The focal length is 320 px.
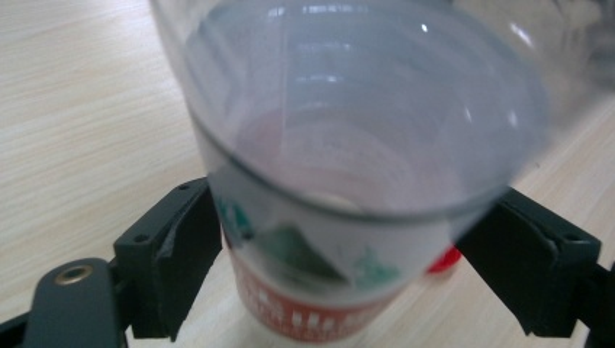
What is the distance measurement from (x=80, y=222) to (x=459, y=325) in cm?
20.2

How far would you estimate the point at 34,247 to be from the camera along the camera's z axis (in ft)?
0.512

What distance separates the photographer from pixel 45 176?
0.597 feet

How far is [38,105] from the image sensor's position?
0.709ft

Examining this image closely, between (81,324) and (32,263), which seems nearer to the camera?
(81,324)

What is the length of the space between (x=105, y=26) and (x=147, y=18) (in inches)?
1.49

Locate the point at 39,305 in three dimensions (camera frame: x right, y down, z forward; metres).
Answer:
(-0.046, 0.023, 0.054)

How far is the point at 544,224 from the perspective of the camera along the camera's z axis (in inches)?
2.74

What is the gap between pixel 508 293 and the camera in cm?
7.6

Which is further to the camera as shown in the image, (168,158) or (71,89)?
(71,89)

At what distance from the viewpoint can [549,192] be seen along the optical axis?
21.4cm

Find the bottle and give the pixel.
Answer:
(341, 180)

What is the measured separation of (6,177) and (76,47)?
0.138 meters

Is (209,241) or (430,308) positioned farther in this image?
(430,308)

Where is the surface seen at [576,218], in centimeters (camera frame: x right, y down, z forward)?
(17.4, 2.8, 20.2)

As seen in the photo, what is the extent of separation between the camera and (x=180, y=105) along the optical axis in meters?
0.230

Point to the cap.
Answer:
[444, 263]

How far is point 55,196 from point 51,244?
0.031 m

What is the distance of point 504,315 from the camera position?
0.519ft
